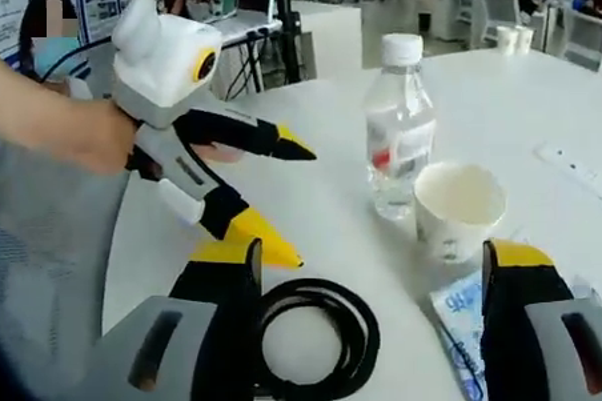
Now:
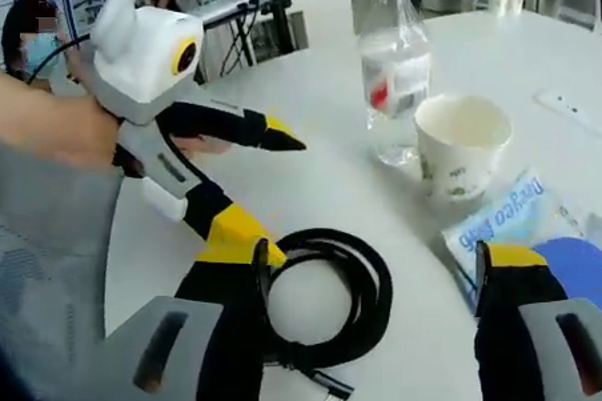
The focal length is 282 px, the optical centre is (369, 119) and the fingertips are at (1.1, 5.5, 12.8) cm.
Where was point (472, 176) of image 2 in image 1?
[463, 246]
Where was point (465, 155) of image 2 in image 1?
[458, 228]
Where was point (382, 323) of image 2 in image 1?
[368, 369]
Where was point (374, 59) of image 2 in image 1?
[380, 123]
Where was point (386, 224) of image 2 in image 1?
[379, 278]
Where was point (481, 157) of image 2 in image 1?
[473, 232]
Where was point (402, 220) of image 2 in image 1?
[395, 275]
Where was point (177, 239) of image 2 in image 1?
[183, 247]
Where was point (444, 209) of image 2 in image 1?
[435, 269]
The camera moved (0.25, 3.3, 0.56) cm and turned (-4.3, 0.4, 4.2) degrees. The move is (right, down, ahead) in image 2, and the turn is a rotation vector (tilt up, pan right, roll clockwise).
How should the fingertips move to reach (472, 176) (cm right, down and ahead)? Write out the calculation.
In image 1: (463, 246)
Lens distortion: too large to triangulate
Depth by eye ≈ 17.8 cm
Right of the camera ≈ 6.9 cm
Down from the camera ≈ 3.8 cm
From the fingertips = (right, down, depth) - fingertips = (6.9, 3.8, 17.8) - (1.1, 5.5, 12.8) = (5.8, -1.7, 5.0) cm
Between the fingers? no
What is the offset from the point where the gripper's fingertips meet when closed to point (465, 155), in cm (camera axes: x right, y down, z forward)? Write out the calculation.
In image 1: (458, 228)
Lens distortion: too large to triangulate
Depth by eye ≈ 16.7 cm
Right of the camera ≈ 6.0 cm
Down from the camera ≈ 2.2 cm
From the fingertips = (right, down, depth) - fingertips = (6.0, 2.2, 16.7) - (1.1, 5.5, 12.8) = (4.9, -3.3, 3.9) cm
Between the fingers? no
